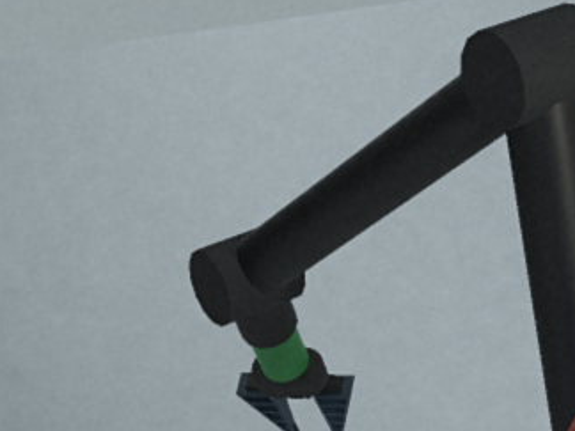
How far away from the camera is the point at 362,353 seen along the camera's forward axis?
2487 millimetres

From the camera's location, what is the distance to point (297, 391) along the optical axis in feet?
4.60

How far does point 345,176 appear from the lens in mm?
1172

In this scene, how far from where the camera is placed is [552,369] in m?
1.09

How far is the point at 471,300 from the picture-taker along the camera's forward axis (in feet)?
8.58

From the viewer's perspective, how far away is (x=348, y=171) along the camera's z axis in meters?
1.17

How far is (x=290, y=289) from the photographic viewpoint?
51.41 inches
